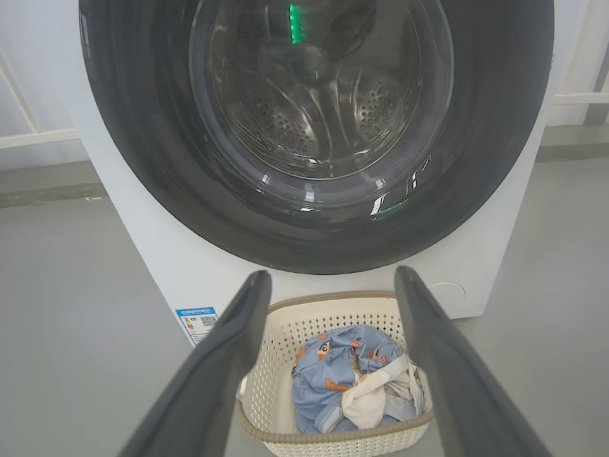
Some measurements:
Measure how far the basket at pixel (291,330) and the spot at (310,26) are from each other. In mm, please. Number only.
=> 452
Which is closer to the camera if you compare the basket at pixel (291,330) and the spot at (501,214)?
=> spot at (501,214)
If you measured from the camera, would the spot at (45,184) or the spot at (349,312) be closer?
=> spot at (349,312)
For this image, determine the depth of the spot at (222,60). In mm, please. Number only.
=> 355
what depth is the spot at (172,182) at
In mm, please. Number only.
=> 381
